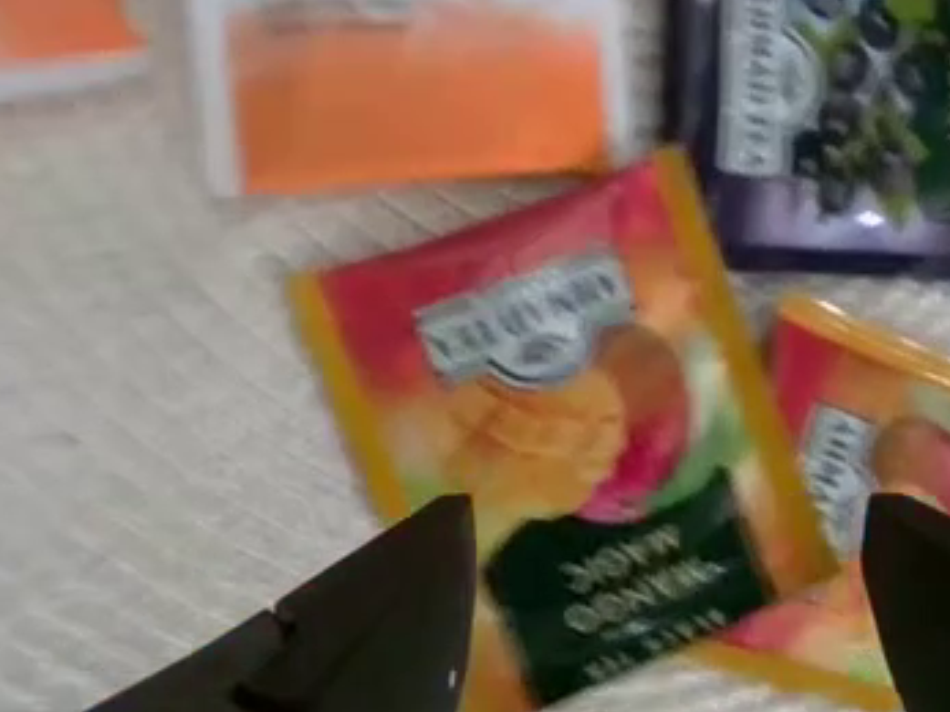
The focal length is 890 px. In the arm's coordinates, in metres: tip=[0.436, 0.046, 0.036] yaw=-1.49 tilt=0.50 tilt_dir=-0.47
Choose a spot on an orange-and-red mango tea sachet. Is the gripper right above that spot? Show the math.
Orange-and-red mango tea sachet: pixel (543, 431)
Spot straight below the gripper: (606, 507)
Offset right in the picture ≈ -0.010 m
Offset up in the picture ≈ 0.012 m
Picture right, in the arm's axes = (cos(yaw), sin(yaw)) = (cos(-1.49), sin(-1.49)) = (0.081, -0.997)
Picture up, in the arm's axes = (-sin(yaw), cos(yaw)) = (0.997, 0.081)
Move = offset right × picture right + offset up × picture up = -0.010 × (0.081, -0.997) + 0.012 × (0.997, 0.081) = (0.011, 0.011) m
New position = tip + move = (0.436, 0.046) + (0.011, 0.011) = (0.447, 0.057) m
Distance to move = √(0.011² + 0.011²) = 0.016 m
Lined up (within 0.02 m)? 0.016 < 0.02, so yes
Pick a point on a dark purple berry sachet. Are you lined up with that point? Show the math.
Dark purple berry sachet: pixel (861, 86)
Spot straight below the gripper: (606, 507)
Offset right in the picture ≈ 0.046 m
Offset up in the picture ≈ 0.074 m
Picture right, in the arm's axes = (cos(yaw), sin(yaw)) = (cos(-1.49), sin(-1.49)) = (0.081, -0.997)
Picture up, in the arm's axes = (-sin(yaw), cos(yaw)) = (0.997, 0.081)
Move = offset right × picture right + offset up × picture up = 0.046 × (0.081, -0.997) + 0.074 × (0.997, 0.081) = (0.078, -0.040) m
New position = tip + move = (0.436, 0.046) + (0.078, -0.040) = (0.514, 0.006) m
Distance to move = √(0.078² + (-0.040)²) = 0.088 m
Lined up (within 0.02 m)? 0.088 ≥ 0.02, so no
